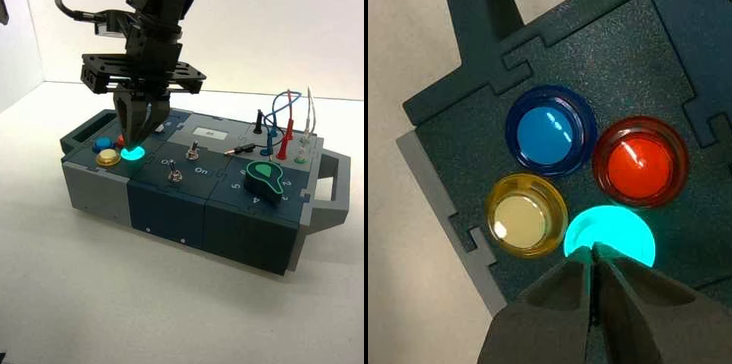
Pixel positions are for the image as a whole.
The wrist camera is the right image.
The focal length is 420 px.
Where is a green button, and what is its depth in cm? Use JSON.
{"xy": [610, 231], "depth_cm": 14.8}
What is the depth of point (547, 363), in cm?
7.0
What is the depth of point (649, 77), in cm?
13.7
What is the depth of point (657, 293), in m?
0.094
